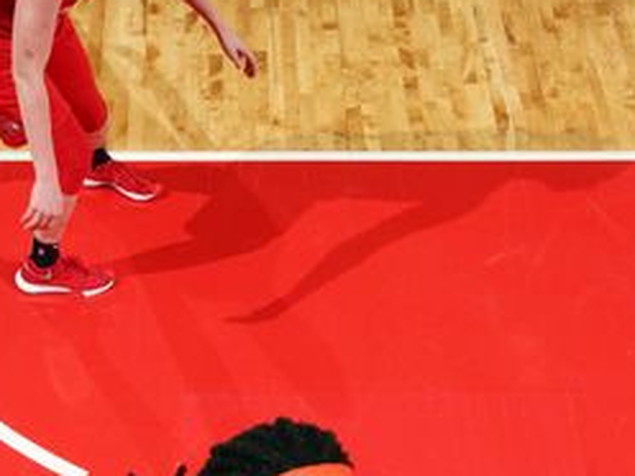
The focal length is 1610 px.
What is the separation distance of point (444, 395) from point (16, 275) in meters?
1.58

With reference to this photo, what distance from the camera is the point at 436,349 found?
18.2 ft

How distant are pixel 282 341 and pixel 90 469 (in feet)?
2.83

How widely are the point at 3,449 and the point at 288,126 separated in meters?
2.02

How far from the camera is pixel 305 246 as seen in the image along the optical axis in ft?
19.5

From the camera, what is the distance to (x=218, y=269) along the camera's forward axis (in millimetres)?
5828

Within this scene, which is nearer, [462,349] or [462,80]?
[462,349]

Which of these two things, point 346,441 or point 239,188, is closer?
point 346,441

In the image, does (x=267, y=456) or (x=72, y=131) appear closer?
(x=267, y=456)

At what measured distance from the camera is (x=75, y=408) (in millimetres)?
5270

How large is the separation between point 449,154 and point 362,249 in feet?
2.31

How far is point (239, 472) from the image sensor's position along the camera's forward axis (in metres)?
2.85

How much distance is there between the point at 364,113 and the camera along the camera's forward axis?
664 centimetres

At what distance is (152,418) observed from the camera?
206 inches

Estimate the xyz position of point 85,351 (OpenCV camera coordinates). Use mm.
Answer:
(-794, 390, 5479)

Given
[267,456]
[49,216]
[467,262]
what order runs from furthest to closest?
[467,262] > [49,216] > [267,456]

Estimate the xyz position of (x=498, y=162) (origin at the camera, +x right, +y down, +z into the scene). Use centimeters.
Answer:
(70, -29, 639)

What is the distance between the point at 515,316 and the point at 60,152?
5.53ft

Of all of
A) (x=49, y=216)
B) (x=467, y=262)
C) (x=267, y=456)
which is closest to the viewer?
(x=267, y=456)

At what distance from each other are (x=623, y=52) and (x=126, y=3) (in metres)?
2.17

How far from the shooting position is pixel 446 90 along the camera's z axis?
6.78m

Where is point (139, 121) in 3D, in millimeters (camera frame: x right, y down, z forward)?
(-721, -470, 6543)

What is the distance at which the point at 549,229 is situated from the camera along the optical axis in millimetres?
6075
